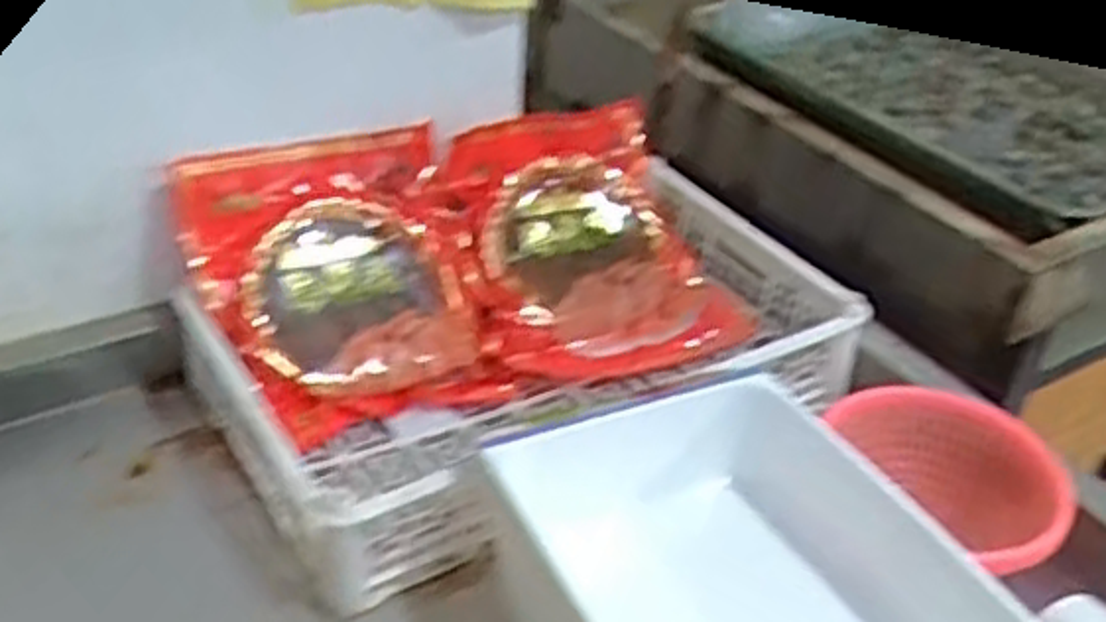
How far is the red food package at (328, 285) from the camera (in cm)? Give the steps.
Opposite edges: (222, 152), (315, 449)
Physical size ≈ 23.6 cm
Size in pixels = √((315 - 222)² + (449 - 152)²) = 311 px
Focal length ≈ 1120 px
Distance = focal length × physical size / size in pixels = 1120 × 23.6 / 311 = 85.0 cm
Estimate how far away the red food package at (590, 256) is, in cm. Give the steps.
Opposite edges: (536, 113), (635, 374)
Physical size ≈ 23.4 cm
Size in pixels = √((635 - 536)² + (374 - 113)²) = 279 px
Distance = focal length × physical size / size in pixels = 1120 × 23.4 / 279 = 93.9 cm
